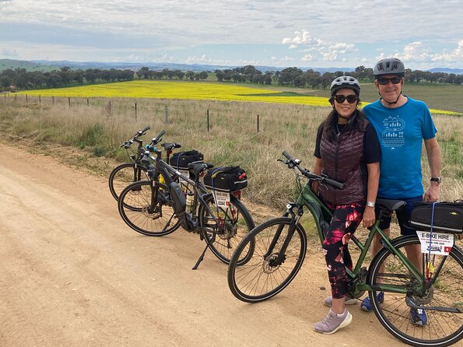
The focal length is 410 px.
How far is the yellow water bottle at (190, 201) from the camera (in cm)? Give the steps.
Opposite edges: (190, 191), (189, 212)
Physical size ≈ 24.7 cm
Size in pixels = √((190 - 189)² + (212 - 191)²) = 21 px
Distance from the camera = focal length · physical size / size in pixels = 410 · 24.7 / 21 = 482.2 cm
